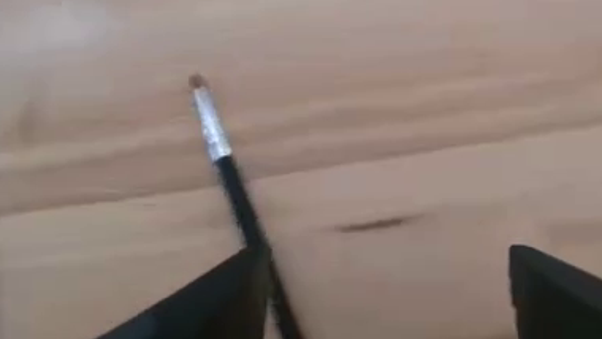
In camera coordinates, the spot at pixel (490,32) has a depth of 0.186 m.
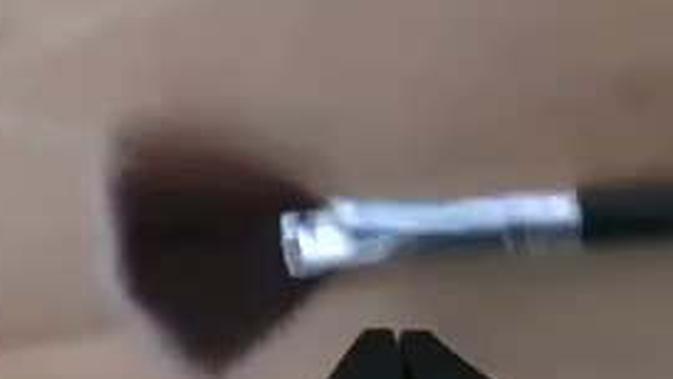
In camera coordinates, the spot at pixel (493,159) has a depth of 0.105 m.
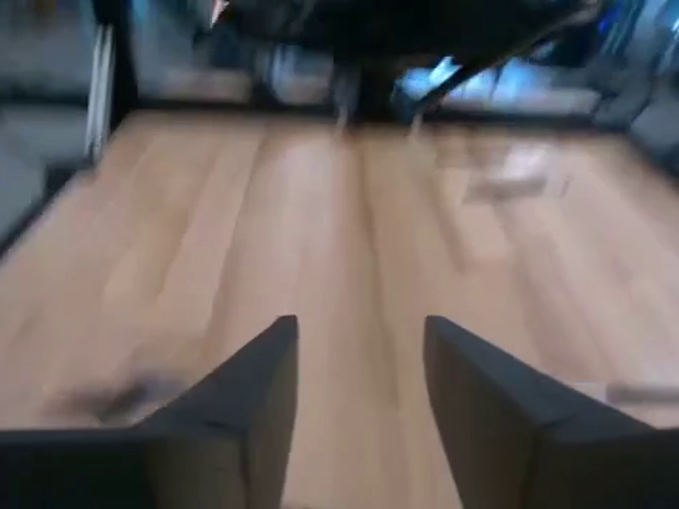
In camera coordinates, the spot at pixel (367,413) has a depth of 0.297 m.
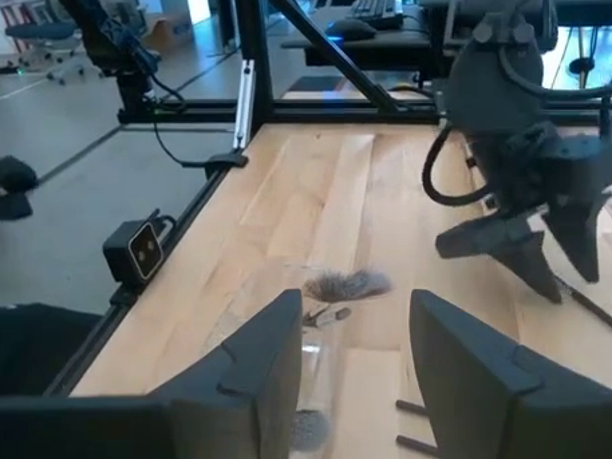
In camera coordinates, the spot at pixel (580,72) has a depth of 1.195 m.
